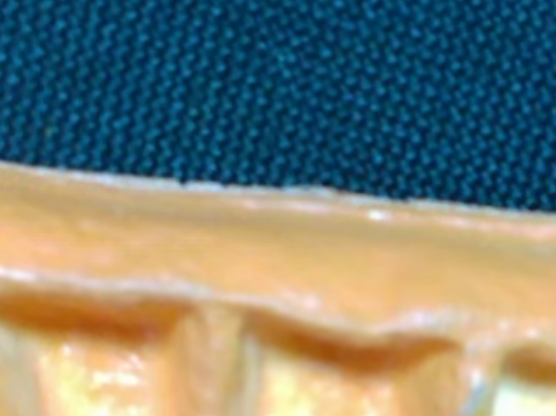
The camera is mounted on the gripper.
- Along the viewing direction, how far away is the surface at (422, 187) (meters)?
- Somewhere near 0.123 m.
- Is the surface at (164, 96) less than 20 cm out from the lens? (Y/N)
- Y
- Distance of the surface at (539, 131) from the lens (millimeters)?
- Around 122 mm.
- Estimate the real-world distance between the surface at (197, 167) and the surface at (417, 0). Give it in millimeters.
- About 32 mm apart.
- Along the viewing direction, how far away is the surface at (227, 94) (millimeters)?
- Somewhere near 123 mm.
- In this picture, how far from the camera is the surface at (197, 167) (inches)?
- Roughly 4.9 in.
